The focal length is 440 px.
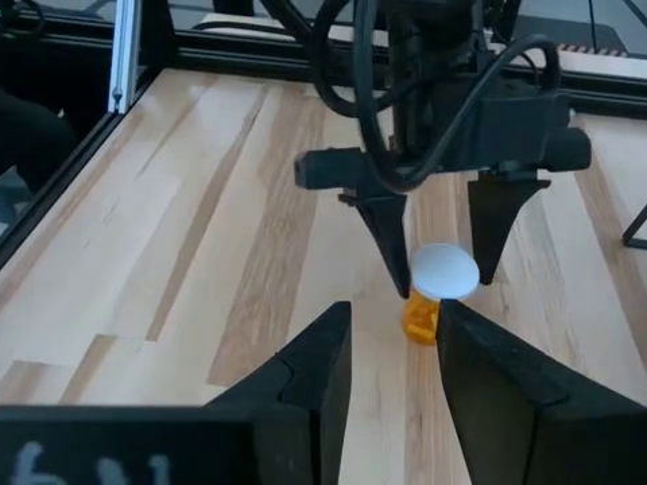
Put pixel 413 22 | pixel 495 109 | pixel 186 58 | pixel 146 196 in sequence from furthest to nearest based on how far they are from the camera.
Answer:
pixel 186 58
pixel 146 196
pixel 413 22
pixel 495 109

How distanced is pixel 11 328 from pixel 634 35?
11.998 feet

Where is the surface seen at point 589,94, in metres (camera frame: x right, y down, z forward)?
(0.340, -0.189, 0.530)

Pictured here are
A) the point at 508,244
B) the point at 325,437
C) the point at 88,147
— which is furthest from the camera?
the point at 88,147

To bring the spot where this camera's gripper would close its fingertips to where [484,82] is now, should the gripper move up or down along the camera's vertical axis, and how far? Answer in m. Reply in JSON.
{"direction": "up", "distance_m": 0.098}

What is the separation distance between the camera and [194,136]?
1.573ft

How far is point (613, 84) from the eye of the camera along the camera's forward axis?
0.546m

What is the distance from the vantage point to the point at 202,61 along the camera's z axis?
56.8 cm

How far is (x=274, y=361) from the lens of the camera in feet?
0.238

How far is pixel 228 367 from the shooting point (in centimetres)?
30.3

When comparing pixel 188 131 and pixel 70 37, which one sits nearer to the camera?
pixel 188 131

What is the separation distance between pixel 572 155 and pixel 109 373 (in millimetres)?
332

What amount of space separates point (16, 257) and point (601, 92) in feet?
2.215

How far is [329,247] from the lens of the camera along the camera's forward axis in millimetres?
377

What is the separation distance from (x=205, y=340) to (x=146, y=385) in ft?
0.154

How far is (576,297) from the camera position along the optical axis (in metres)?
0.342

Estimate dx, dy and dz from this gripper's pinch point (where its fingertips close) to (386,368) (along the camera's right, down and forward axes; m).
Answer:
(0.026, 0.069, 0.194)

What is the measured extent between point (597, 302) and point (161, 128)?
462 mm

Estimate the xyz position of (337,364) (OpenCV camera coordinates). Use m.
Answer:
(0.003, 0.021, 0.074)

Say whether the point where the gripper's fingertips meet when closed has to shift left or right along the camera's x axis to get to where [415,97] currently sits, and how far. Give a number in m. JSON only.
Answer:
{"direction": "right", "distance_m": 0.034}

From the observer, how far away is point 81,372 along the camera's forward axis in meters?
0.301

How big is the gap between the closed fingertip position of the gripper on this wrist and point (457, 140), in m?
0.143

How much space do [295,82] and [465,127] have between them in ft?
1.280

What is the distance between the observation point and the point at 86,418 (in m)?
0.036

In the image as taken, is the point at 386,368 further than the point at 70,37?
No

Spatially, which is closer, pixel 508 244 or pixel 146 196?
pixel 508 244

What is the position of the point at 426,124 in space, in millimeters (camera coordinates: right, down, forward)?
(58, -66, 242)
